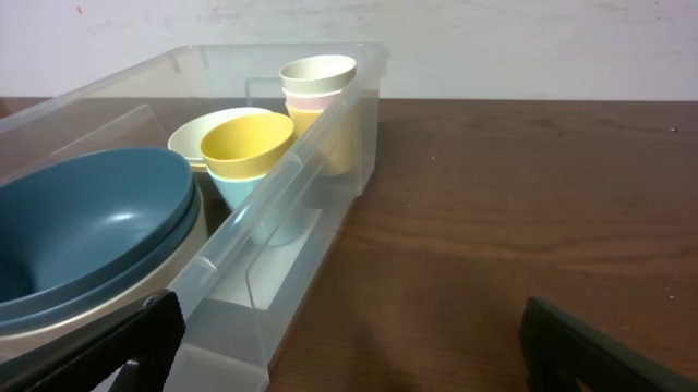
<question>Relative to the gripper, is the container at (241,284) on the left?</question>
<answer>Yes.</answer>
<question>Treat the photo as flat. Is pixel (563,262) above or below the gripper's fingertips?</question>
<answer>Above.</answer>
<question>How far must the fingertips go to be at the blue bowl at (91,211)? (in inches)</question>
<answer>12.2 inches.</answer>
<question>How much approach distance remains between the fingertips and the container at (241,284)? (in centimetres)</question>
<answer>6.2 centimetres.</answer>
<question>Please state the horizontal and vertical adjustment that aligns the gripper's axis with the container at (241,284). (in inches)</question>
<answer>Left 1.9 inches, then down 1.4 inches.</answer>
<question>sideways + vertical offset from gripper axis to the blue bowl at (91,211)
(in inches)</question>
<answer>Left 8.9 inches, then down 2.8 inches.</answer>
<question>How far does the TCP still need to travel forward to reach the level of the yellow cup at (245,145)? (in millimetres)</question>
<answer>218 millimetres.</answer>
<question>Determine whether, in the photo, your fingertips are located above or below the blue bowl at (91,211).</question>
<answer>Below.</answer>
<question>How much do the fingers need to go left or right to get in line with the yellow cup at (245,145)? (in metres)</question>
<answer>Left 0.086 metres.</answer>
